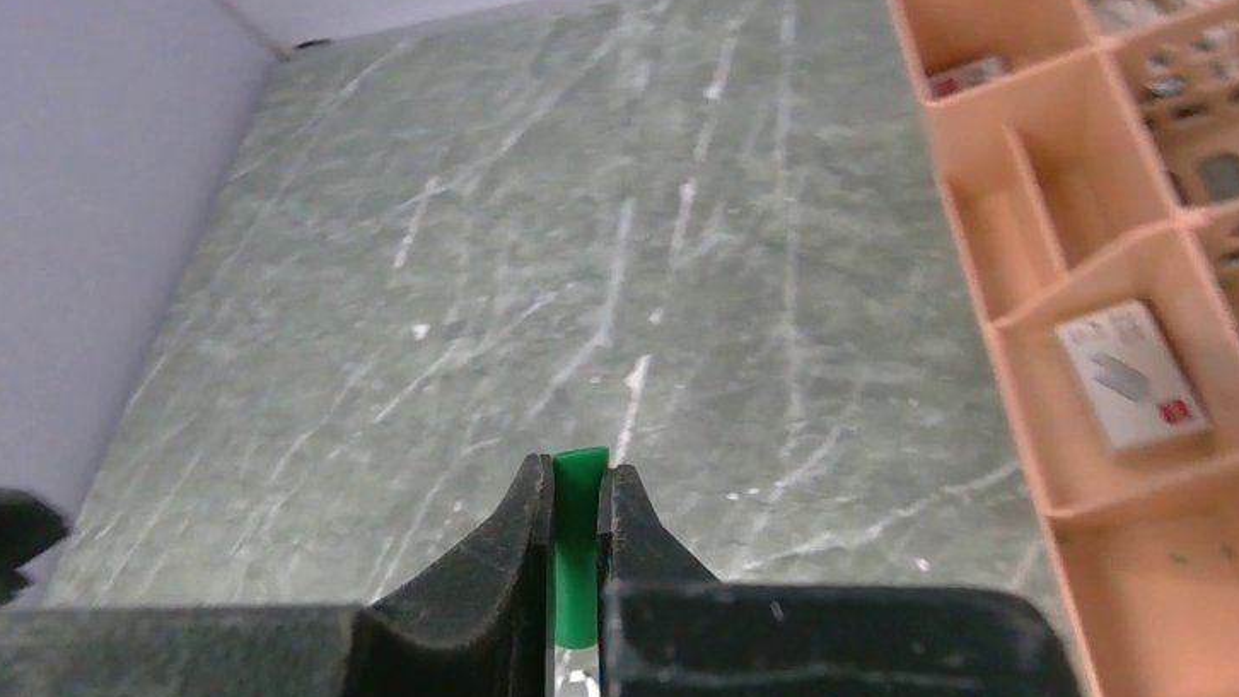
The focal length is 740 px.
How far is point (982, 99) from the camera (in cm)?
29.4
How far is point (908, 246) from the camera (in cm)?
37.6
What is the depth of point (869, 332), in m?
0.37
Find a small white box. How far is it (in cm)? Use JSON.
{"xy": [1130, 374], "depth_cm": 27.4}
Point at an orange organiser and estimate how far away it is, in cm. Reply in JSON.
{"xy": [1130, 152], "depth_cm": 26.5}
